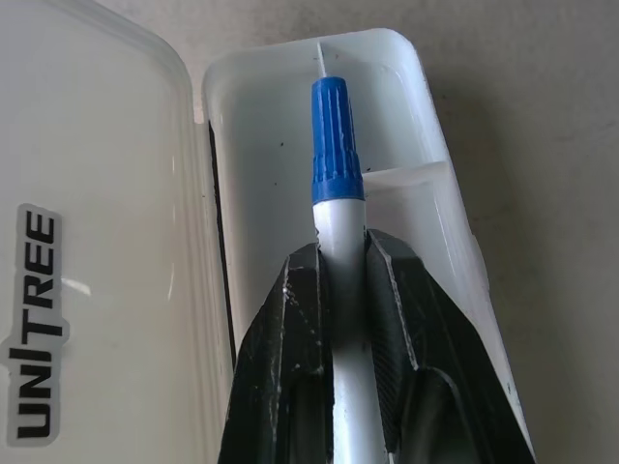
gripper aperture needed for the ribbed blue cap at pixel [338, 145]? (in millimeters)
11 millimeters
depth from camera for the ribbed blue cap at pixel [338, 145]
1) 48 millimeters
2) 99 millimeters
2
